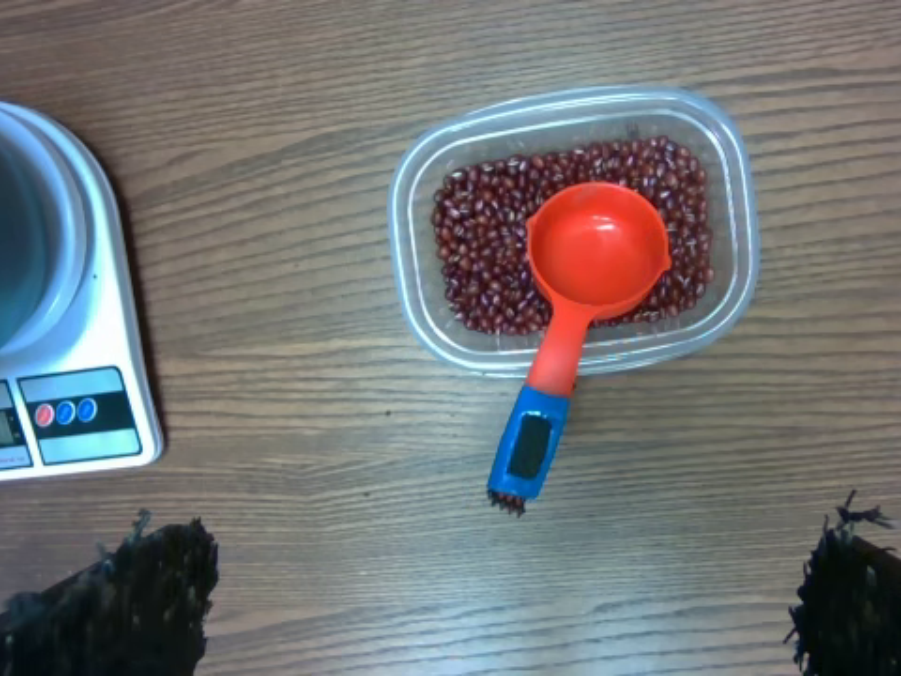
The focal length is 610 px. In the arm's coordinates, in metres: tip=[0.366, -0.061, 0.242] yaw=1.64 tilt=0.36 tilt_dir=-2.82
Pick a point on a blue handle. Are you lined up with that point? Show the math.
Blue handle: at (528, 444)
Spot straight below the gripper: (554, 386)
Error right in the image ≈ -0.011 m
Error up in the image ≈ -0.023 m
Image right, in the arm's axes = (cos(yaw), sin(yaw)) = (cos(1.64), sin(1.64)) = (-0.069, 0.998)
Image up, in the arm's axes = (-sin(yaw), cos(yaw)) = (-0.998, -0.069)
Move = error right × image right + error up × image up = -0.011 × (-0.069, 0.998) + (-0.023) × (-0.998, -0.069) = (0.024, -0.009) m
New position = tip + move = (0.366, -0.061) + (0.024, -0.009) = (0.390, -0.070) m
Distance to move = √(0.024² + (-0.009)²) = 0.026 m
Lined up (within 0.02 m)? 0.026 ≥ 0.02, so no
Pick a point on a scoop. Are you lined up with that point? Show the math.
Scoop: at (594, 228)
Spot straight below the gripper: (554, 386)
Error right in the image ≈ 0.017 m
Error up in the image ≈ 0.070 m
Image right, in the arm's axes = (cos(yaw), sin(yaw)) = (cos(1.64), sin(1.64)) = (-0.069, 0.998)
Image up, in the arm's axes = (-sin(yaw), cos(yaw)) = (-0.998, -0.069)
Move = error right × image right + error up × image up = 0.017 × (-0.069, 0.998) + 0.070 × (-0.998, -0.069) = (-0.071, 0.012) m
New position = tip + move = (0.366, -0.061) + (-0.071, 0.012) = (0.295, -0.049) m
Distance to move = √((-0.071)² + 0.012²) = 0.072 m
Lined up (within 0.02 m)? 0.072 ≥ 0.02, so no
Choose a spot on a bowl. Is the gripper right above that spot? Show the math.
Bowl: at (556, 121)
Spot straight below the gripper: (554, 386)
Error right in the image ≈ -0.001 m
Error up in the image ≈ 0.115 m
Image right, in the arm's axes = (cos(yaw), sin(yaw)) = (cos(1.64), sin(1.64)) = (-0.069, 0.998)
Image up, in the arm's axes = (-sin(yaw), cos(yaw)) = (-0.998, -0.069)
Move = error right × image right + error up × image up = -0.001 × (-0.069, 0.998) + 0.115 × (-0.998, -0.069) = (-0.115, -0.009) m
New position = tip + move = (0.366, -0.061) + (-0.115, -0.009) = (0.251, -0.070) m
Distance to move = √((-0.115)² + (-0.009)²) = 0.115 m
Lined up (within 0.02 m)? 0.115 ≥ 0.02, so no
